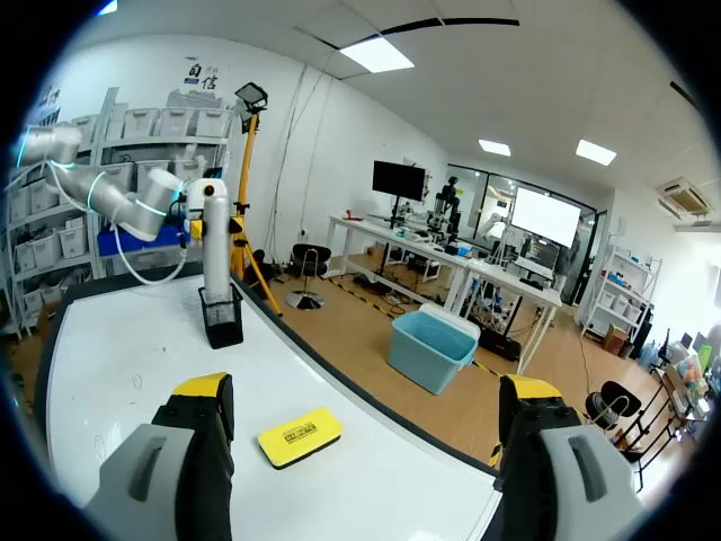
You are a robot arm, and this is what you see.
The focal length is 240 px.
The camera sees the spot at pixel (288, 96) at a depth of 208.9 centimeters.
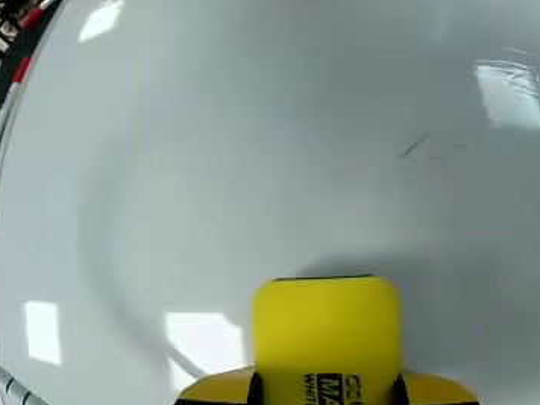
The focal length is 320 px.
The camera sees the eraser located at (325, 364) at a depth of 8.6 centimeters.
